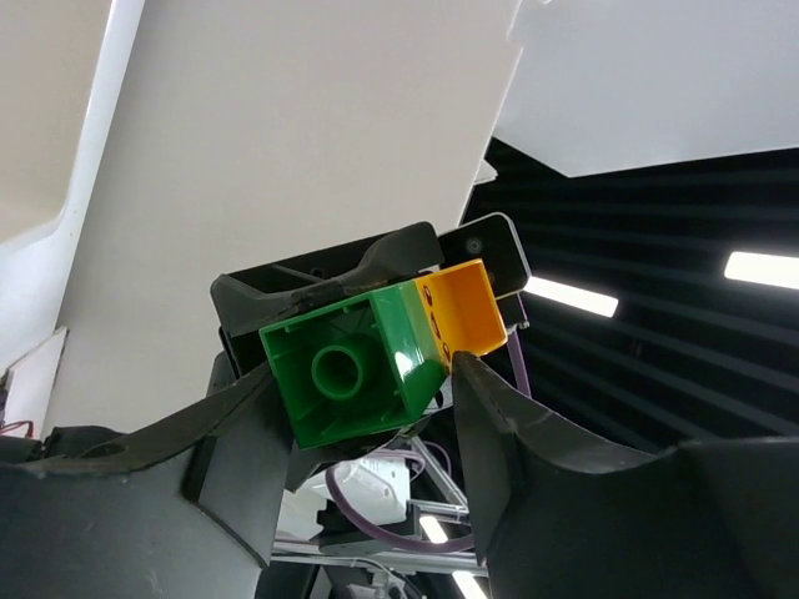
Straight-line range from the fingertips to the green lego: 3.3 cm.
